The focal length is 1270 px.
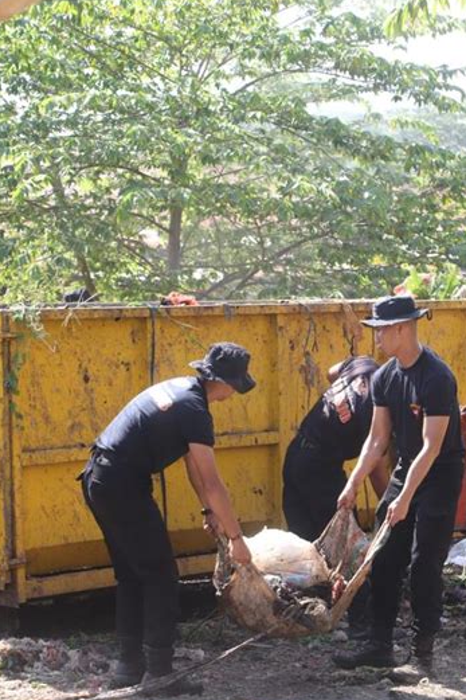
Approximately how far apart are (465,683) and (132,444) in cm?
200

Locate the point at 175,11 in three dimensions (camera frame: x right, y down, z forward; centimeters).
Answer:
(-57, -332, 1250)

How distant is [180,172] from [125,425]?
6.09m

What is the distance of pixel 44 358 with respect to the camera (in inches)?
258

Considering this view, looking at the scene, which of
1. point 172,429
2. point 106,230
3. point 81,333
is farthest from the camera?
point 106,230

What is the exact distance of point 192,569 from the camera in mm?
7109

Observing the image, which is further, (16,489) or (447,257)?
(447,257)

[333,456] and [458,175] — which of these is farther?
[458,175]

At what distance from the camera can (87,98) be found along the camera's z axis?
11347 millimetres

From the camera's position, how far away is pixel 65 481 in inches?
262

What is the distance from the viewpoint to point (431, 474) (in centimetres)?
612

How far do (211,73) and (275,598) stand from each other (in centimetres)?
788

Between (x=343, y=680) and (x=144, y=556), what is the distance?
1180 mm

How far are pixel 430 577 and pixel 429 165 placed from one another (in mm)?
7187

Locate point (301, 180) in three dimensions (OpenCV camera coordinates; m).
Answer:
(0.61, -1.52, 11.37)

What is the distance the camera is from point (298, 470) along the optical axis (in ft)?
22.6

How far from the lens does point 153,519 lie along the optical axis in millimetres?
5762

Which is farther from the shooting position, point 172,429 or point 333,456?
point 333,456

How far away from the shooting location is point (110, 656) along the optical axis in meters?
6.42

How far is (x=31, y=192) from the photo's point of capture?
441 inches

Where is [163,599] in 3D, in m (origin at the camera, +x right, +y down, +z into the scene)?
(-0.32, 1.14, 5.75)

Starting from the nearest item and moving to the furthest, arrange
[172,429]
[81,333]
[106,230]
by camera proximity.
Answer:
[172,429] < [81,333] < [106,230]

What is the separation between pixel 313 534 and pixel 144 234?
22.9 ft
